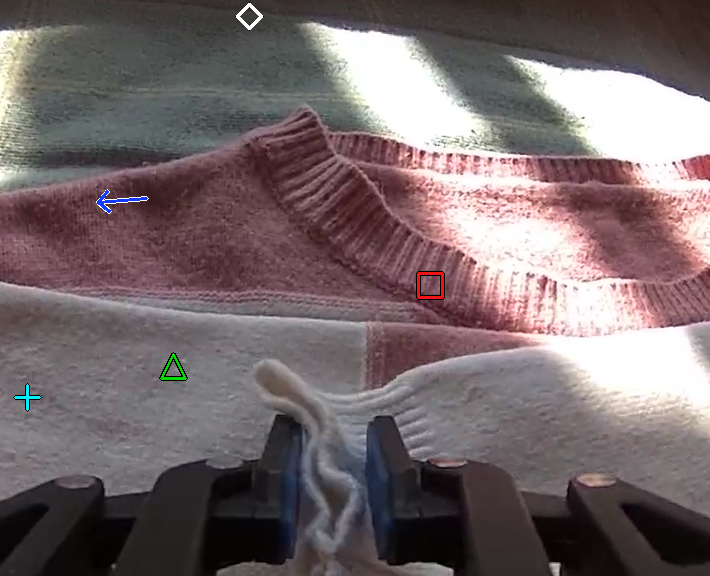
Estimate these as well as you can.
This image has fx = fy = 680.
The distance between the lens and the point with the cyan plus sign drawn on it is 16.2 centimeters.
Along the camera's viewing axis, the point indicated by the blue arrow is 20.1 centimeters out.
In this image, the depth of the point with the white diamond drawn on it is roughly 28.0 centimeters.
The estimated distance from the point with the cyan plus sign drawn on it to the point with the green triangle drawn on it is 4.1 centimeters.
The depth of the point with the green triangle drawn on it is 17.9 centimeters.
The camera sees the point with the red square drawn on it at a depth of 21.3 centimeters.
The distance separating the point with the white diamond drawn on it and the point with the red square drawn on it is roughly 15.2 centimeters.
